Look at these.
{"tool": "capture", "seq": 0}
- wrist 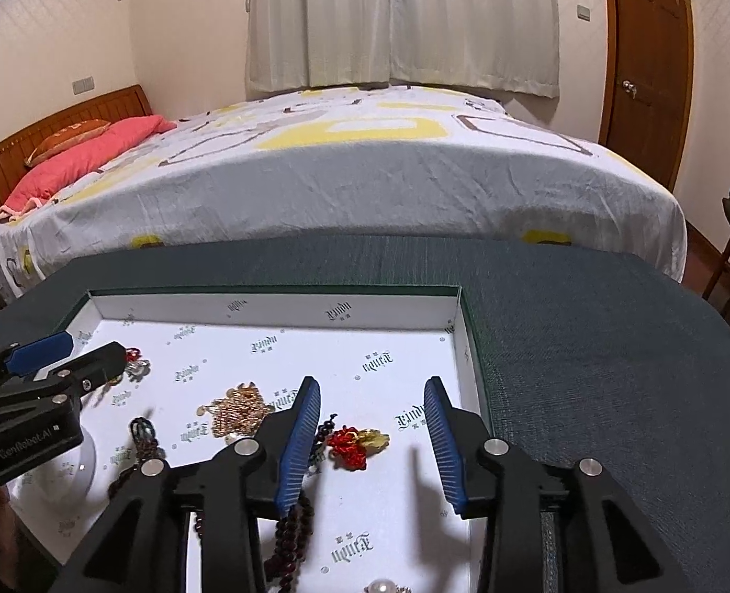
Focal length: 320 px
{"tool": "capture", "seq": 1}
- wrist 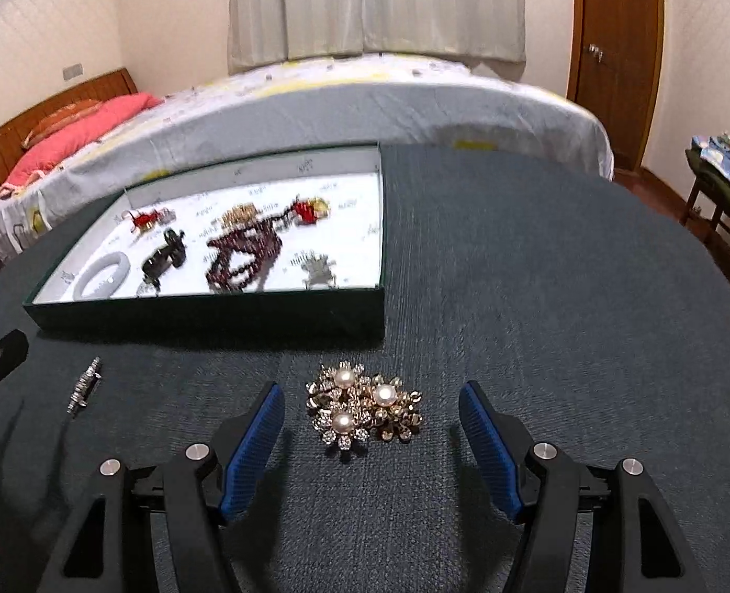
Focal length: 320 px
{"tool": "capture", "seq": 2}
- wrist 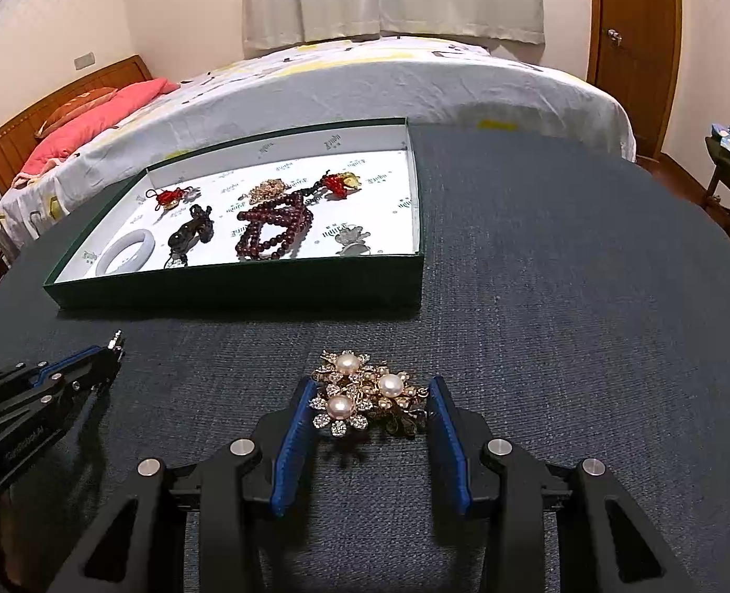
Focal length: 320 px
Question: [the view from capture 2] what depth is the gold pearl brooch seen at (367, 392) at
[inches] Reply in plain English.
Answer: Looks like 4.5 inches.

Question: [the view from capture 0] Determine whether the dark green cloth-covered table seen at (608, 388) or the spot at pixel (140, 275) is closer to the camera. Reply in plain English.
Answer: the dark green cloth-covered table seen at (608, 388)

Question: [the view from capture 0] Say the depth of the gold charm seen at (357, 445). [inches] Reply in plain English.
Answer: The gold charm seen at (357, 445) sits about 5.4 inches away.

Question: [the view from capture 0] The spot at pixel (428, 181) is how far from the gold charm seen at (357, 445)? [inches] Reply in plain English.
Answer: Roughly 11.5 inches.

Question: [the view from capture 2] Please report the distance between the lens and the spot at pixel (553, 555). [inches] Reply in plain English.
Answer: Estimated at 3.0 inches.

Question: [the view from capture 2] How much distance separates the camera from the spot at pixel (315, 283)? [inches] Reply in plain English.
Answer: 6.1 inches from the camera.

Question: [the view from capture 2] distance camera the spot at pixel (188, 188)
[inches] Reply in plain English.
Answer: It's about 11.8 inches away.

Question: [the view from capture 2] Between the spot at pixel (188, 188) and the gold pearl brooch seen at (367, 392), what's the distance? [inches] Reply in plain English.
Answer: Looks like 12.2 inches.

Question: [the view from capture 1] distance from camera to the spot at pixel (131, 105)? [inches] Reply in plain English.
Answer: 40.9 inches or so.

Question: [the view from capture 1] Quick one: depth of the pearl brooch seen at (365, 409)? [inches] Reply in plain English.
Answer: It's 4.9 inches away.

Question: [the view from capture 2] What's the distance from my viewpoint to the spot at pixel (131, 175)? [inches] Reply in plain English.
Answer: Maybe 20.6 inches.

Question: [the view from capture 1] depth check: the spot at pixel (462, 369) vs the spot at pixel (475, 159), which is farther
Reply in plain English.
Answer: the spot at pixel (475, 159)

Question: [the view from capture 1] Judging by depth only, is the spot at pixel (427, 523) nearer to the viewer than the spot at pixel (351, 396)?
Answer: Yes.

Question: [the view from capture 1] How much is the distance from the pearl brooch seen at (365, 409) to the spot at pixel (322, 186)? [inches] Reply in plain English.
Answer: Roughly 9.2 inches in a straight line.

